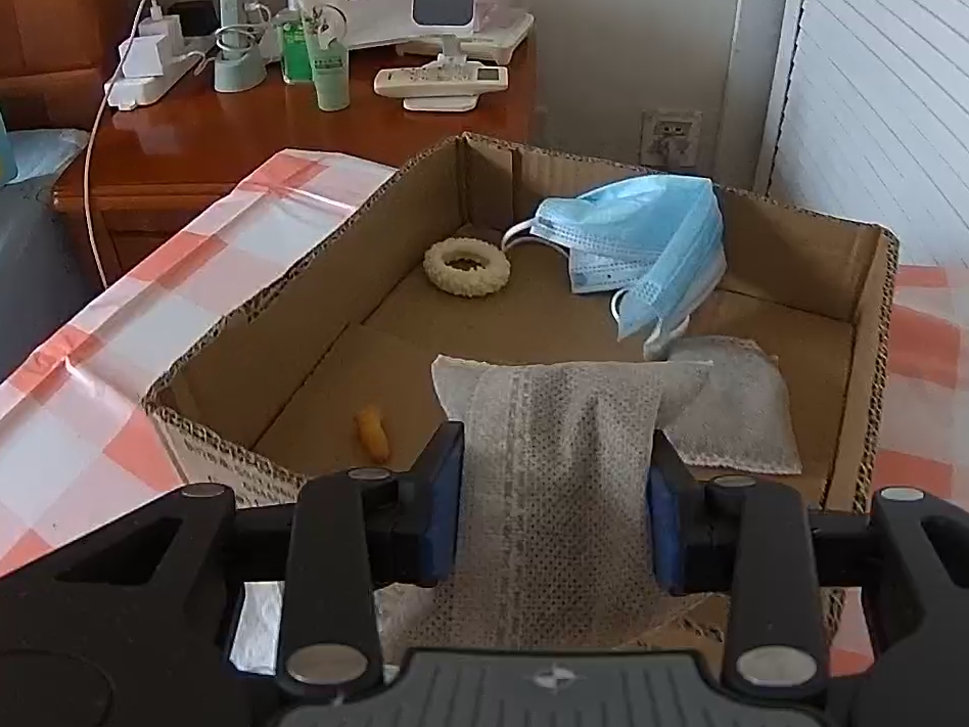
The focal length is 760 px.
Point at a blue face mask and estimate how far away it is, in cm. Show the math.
Pixel: (644, 237)
Opposite edges: (584, 194), (708, 294)
Size in the image = √((708 - 584)² + (294 - 194)²) = 159 px
Physical size ≈ 8.6 cm
Depth = focal length · physical size / size in the image = 760 · 8.6 / 159 = 41.1 cm
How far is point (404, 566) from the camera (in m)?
0.094
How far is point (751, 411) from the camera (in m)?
0.319
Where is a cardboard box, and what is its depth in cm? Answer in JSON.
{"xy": [259, 408], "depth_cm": 32.2}
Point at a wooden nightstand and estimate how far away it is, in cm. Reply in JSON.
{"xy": [168, 160], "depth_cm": 67.8}
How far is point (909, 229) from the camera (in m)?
0.634
